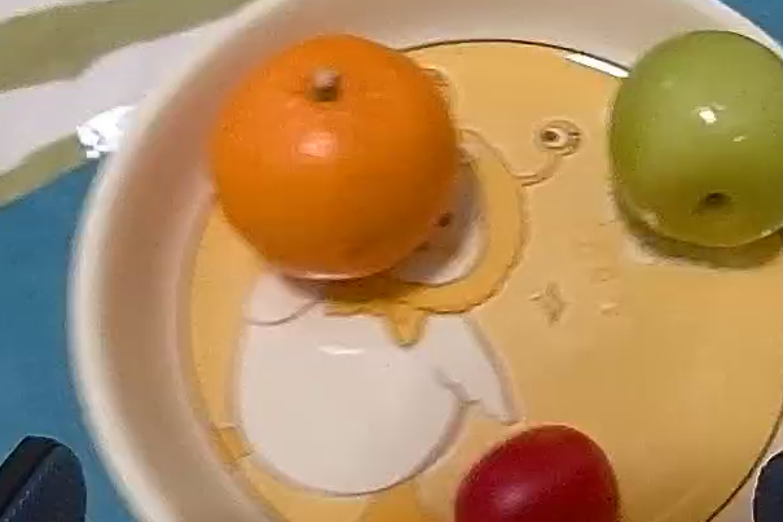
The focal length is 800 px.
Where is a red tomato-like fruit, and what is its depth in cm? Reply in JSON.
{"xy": [540, 504], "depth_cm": 14.6}
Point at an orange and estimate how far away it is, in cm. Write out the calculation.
Pixel: (338, 136)
Edges: (247, 242), (425, 71)
Apparent size = sqrt((425 - 247)**2 + (242 - 71)**2) = 247 px
Physical size ~ 5.7 cm
Depth = focal length * physical size / apparent size = 800 * 5.7 / 247 = 18.5 cm
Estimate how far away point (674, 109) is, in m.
0.175
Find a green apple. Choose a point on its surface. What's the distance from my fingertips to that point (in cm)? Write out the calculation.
Where the fingertips would meet: at (421, 428), depth ~ 13.1 cm
Green apple: at (712, 124), depth ~ 17.2 cm
Forward = object depth - fingertip depth = 17.2 - 13.1 = 4.1 cm
Right of the fingertips ~ 6.6 cm
Down from the fingertips ~ -5.6 cm
Total distance = sqrt(forward**2 + right**2 + down**2) = sqrt(4.1**2 + 6.6**2 + (-5.6)**2) = 9.6 cm
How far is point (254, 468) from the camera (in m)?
0.179
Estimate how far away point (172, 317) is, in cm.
19.5
